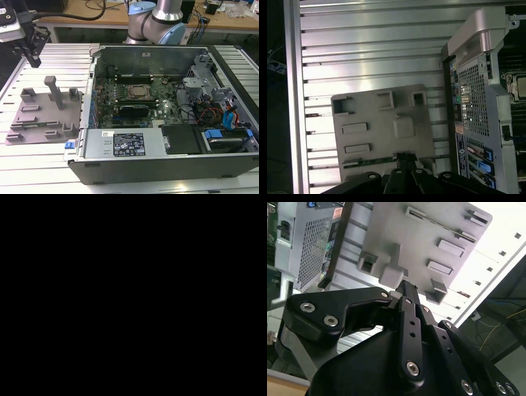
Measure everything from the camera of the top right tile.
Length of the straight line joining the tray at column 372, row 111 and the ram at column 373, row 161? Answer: The distance is about 4 inches.
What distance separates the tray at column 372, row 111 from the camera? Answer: About 14 inches from the camera.
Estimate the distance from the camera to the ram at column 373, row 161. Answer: Close to 14 inches.
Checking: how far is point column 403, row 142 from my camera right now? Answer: It's roughly 14 inches from the lens.
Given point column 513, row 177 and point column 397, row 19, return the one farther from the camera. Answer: Point column 397, row 19, it's more distant.
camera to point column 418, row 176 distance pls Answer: That's 4 inches.
